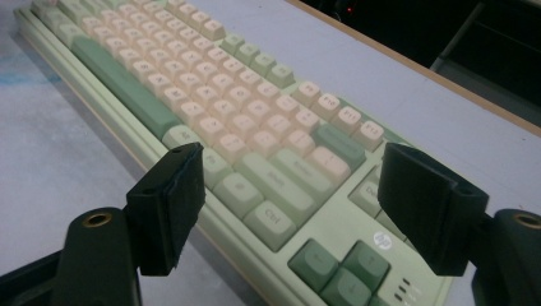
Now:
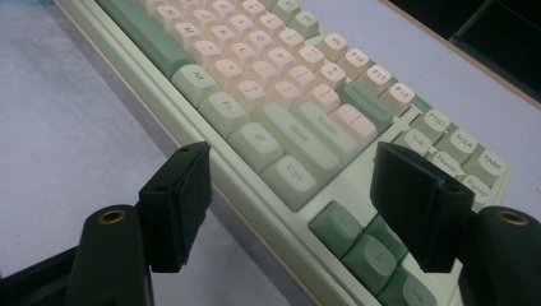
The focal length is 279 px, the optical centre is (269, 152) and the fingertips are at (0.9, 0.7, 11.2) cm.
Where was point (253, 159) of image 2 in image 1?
[235, 207]
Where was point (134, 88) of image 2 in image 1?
[130, 149]
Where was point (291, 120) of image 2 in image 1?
[269, 167]
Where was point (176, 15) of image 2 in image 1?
[165, 82]
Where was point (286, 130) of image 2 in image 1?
[264, 177]
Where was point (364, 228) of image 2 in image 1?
[340, 262]
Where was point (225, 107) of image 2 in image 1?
[209, 162]
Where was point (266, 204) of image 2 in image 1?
[248, 247]
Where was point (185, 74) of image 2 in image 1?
[173, 135]
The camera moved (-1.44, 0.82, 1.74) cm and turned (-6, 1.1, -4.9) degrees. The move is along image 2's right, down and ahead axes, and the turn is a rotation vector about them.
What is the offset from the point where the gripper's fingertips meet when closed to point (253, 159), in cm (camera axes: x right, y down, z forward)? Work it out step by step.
In image 1: (235, 207)
Lens distortion: small
With the camera's turn undone = (235, 207) rotated by (6, -1.1, 4.9) degrees = (227, 174)
Disparity in x = 227 − 253 = -26 px
Pixels from centre = 227 − 269 = -42 px
Depth = (focal length × move right − pixels from centre × move ahead) / disparity = (279 × (-1.44) − (-42) × 1.74) / (-26) = (-401.76 − (-73.08)) / (-26) = -328.68 / (-26) = 12.6 cm
Right of the camera = (x − centre x) × depth / focal length = (253 − 269) × 12.6 / 279 = -0.7 cm
Down from the camera = (y − centre y) × depth / focal length = (159 − 152) × 12.6 / 279 = 0.3 cm
Offset = (right, down, depth) − fingertips = (-0.7, 0.3, 12.6) − (0.9, 0.7, 11.2) = (-1.6, -0.4, 1.4) cm
Would the fingertips close on that exact spot? no
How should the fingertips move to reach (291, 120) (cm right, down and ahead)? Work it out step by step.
In image 1: (269, 167)
Lens distortion: small
With the camera's turn undone = (269, 167) rotated by (6, -1.1, 4.9) degrees = (264, 138)
Disparity in x = 264 − 291 = -27 px
Pixels from centre = 264 − 269 = -5 px
Depth = (focal length × move right − pixels from centre × move ahead) / disparity = (279 × (-1.44) − (-5) × 1.74) / (-27) = (-401.76 − (-8.7)) / (-27) = -393.06 / (-27) = 14.6 cm
Right of the camera = (x − centre x) × depth / focal length = (291 − 269) × 14.6 / 279 = 1.2 cm
Down from the camera = (y − centre y) × depth / focal length = (120 − 152) × 14.6 / 279 = -1.7 cm
Offset = (right, down, depth) − fingertips = (1.2, -1.7, 14.6) − (0.9, 0.7, 11.2) = (0.3, -2.4, 3.4) cm
Would the fingertips close on that exact spot? no
